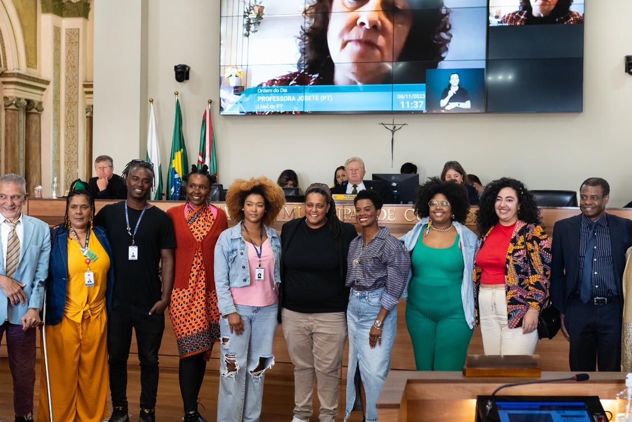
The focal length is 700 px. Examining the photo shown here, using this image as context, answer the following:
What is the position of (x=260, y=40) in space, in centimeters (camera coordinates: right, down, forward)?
(-69, -212, 872)

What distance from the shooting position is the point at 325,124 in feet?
29.7

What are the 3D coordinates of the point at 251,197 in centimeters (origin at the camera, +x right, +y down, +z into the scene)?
(-36, -7, 394)

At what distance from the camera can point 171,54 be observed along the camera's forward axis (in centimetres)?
939

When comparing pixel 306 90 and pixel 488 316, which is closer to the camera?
pixel 488 316

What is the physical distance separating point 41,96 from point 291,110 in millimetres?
4459

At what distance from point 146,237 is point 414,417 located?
1.96 m

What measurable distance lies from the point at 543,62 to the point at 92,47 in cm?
683

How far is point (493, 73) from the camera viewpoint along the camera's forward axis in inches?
323

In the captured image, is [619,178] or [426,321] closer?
[426,321]

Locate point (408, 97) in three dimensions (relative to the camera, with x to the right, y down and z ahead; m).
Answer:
(1.09, -1.34, 8.38)

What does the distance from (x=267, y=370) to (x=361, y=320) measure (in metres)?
2.08

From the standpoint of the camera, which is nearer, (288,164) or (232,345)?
(232,345)

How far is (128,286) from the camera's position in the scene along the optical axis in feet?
13.0

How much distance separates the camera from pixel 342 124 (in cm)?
900

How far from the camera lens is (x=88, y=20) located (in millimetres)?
10880

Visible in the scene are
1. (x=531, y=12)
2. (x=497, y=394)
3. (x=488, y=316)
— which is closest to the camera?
(x=497, y=394)

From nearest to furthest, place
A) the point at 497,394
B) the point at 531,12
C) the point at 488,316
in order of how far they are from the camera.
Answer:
the point at 497,394, the point at 488,316, the point at 531,12

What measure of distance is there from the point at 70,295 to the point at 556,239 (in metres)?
2.66

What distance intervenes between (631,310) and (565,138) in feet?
17.6

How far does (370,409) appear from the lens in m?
4.04

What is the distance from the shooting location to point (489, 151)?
8.69 m

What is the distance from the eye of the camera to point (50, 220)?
6383 mm
